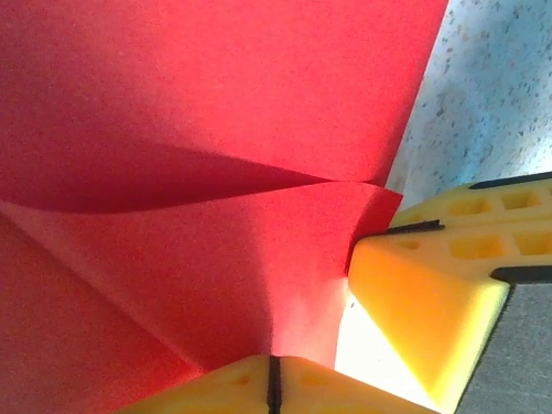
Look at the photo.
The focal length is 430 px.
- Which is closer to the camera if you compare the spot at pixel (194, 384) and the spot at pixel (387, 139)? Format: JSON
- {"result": "spot at pixel (194, 384)"}
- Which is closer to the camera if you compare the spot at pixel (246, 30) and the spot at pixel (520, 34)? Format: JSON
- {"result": "spot at pixel (246, 30)"}
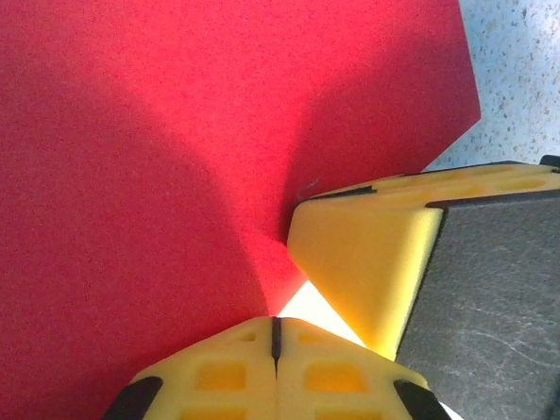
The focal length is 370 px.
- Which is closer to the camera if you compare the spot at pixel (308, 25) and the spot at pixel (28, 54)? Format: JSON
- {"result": "spot at pixel (28, 54)"}
